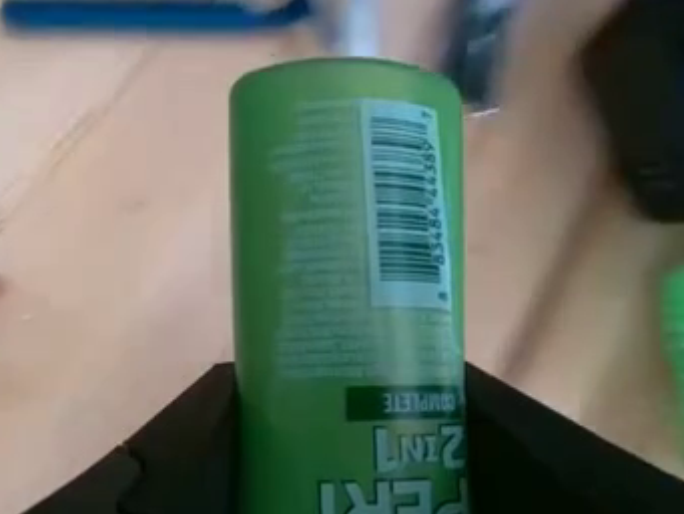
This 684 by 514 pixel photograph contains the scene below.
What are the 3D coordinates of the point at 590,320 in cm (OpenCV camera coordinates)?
(10.3, 2.7, 28.1)

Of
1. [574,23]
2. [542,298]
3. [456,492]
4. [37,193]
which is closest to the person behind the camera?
[456,492]

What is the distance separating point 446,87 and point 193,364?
0.143m

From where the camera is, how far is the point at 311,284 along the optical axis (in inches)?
3.30

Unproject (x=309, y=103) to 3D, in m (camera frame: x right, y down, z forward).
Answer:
(-0.004, -0.021, 0.089)

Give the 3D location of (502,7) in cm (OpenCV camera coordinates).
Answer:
(6.9, -10.9, 29.5)

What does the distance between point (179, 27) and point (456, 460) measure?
197 mm

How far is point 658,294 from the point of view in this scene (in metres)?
0.299

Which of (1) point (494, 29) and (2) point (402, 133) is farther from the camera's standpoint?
(1) point (494, 29)

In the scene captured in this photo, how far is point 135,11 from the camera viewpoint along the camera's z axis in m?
0.224

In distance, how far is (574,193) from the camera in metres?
0.292

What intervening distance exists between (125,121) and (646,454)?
243 millimetres

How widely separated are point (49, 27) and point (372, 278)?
0.182 meters

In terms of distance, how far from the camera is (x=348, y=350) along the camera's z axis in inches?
3.20

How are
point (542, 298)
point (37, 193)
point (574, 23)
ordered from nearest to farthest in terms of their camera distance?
point (37, 193) → point (542, 298) → point (574, 23)

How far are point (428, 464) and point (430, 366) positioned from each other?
0.040 feet

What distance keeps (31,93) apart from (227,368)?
0.506 ft

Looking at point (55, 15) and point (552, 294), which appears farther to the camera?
point (552, 294)

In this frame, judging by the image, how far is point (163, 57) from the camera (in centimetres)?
22.9

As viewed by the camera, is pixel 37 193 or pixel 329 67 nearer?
pixel 329 67

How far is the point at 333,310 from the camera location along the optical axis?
0.083 m

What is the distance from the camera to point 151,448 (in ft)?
0.234

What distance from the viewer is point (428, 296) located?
86mm
